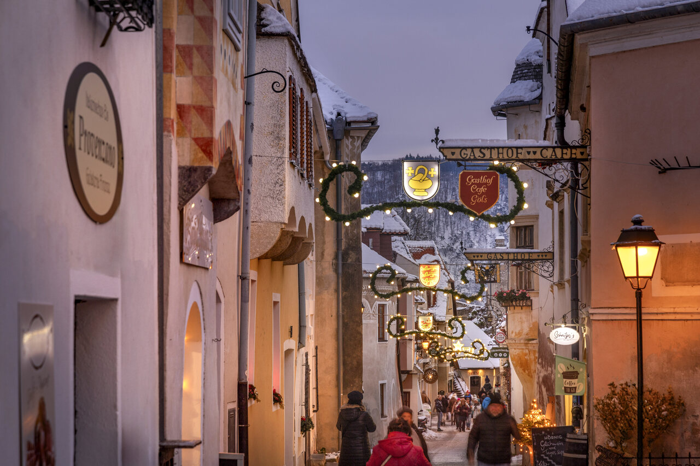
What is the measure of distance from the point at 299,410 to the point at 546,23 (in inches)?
521

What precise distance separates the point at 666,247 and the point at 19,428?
8753 mm

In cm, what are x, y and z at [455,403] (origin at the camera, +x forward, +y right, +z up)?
(4872, 595, -967)

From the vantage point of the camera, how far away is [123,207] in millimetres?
5453

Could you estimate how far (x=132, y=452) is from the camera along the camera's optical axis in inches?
221

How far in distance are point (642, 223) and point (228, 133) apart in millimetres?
4897

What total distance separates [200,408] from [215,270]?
1.49 meters

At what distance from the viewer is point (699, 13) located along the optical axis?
34.6 feet

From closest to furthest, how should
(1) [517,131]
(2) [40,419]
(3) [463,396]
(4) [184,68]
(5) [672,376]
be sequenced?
(2) [40,419] → (4) [184,68] → (5) [672,376] → (1) [517,131] → (3) [463,396]

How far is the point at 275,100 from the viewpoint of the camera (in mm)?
12922

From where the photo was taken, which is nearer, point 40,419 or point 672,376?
point 40,419

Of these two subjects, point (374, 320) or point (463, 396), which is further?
point (463, 396)

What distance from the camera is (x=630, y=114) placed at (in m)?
11.0

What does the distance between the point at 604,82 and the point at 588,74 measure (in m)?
0.60

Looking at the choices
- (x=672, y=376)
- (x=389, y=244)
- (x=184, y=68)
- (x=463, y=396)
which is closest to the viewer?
(x=184, y=68)

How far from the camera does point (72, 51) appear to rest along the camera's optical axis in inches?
173

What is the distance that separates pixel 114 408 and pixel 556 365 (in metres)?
9.92

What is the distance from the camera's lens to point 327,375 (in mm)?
24672

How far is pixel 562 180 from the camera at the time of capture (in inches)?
599

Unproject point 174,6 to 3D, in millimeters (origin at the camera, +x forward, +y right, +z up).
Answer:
(7070, -1438, 1861)

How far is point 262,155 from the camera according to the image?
42.4 feet

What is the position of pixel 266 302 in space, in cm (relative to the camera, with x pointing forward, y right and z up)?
(1545, -150, -124)

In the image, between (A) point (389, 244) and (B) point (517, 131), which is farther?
(A) point (389, 244)
